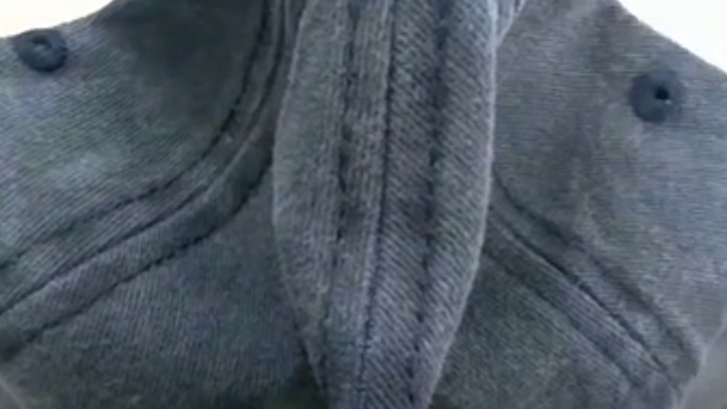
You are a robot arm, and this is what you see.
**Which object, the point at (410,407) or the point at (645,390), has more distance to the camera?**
The point at (645,390) is more distant.

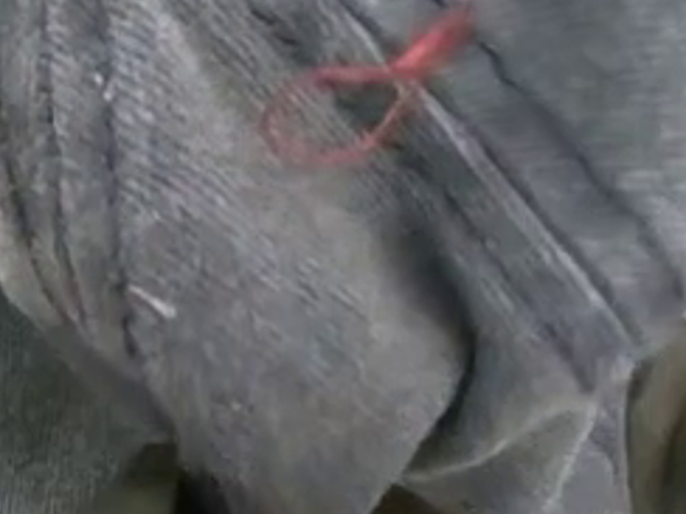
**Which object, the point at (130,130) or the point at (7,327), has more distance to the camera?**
The point at (7,327) is more distant.

